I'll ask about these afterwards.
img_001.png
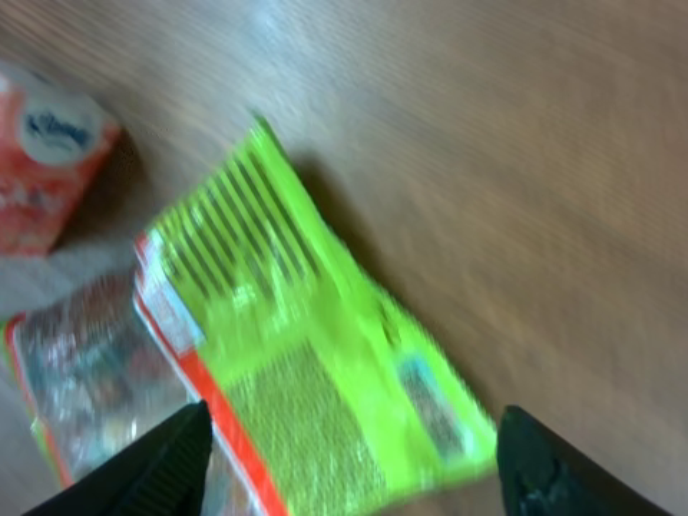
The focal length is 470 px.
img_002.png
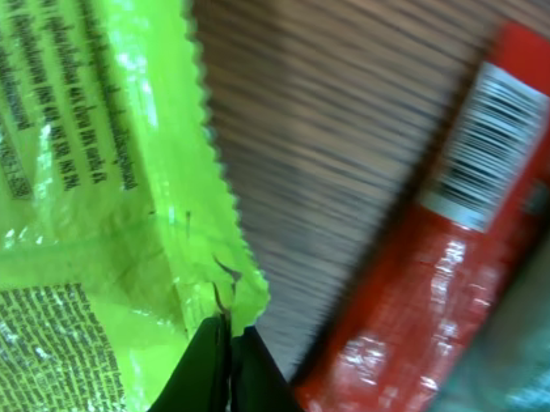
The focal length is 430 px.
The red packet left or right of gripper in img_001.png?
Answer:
Left
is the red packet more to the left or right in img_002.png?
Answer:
Right
